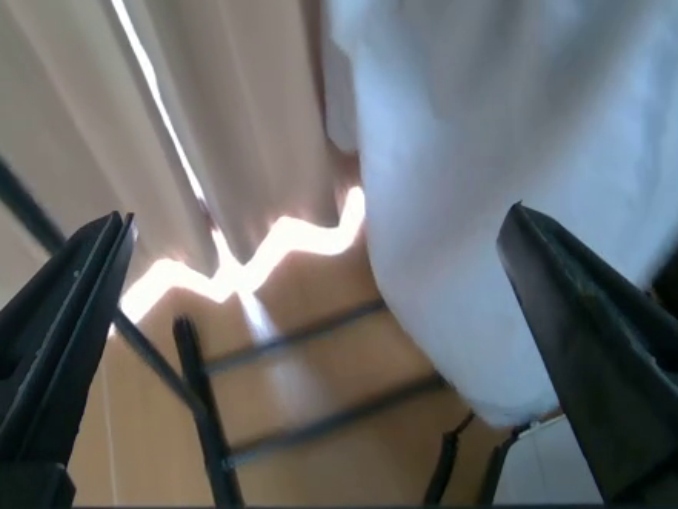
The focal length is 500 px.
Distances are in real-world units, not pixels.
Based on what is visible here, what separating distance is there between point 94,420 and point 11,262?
303 mm

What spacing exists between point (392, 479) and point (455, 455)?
97 millimetres

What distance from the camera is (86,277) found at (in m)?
0.115

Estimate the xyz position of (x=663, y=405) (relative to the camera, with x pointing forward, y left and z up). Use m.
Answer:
(0.100, -0.059, -0.028)

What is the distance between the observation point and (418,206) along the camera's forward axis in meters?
0.412

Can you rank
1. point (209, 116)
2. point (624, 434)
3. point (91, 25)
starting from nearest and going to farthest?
1. point (624, 434)
2. point (91, 25)
3. point (209, 116)

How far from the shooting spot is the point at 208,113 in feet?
2.203

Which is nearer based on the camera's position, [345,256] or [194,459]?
[194,459]

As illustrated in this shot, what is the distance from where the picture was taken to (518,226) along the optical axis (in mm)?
156

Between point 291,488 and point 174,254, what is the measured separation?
459 mm

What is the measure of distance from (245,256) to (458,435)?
46.5cm

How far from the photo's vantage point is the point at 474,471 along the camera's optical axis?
2.422ft

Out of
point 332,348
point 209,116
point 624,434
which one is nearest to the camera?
point 624,434

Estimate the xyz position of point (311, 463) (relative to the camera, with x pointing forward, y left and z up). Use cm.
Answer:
(74.6, 4.4, -31.3)

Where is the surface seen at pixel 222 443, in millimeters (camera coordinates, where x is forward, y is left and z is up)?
(754, 183, -293)

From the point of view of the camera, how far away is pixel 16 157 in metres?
0.598

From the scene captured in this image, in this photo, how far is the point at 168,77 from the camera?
599 millimetres

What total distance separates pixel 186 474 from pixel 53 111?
1.861ft

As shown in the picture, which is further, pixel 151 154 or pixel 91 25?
pixel 151 154

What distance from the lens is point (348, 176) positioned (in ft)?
2.889

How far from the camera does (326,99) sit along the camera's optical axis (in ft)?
2.304

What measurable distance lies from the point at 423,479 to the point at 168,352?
464mm

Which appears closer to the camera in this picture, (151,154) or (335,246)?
(151,154)
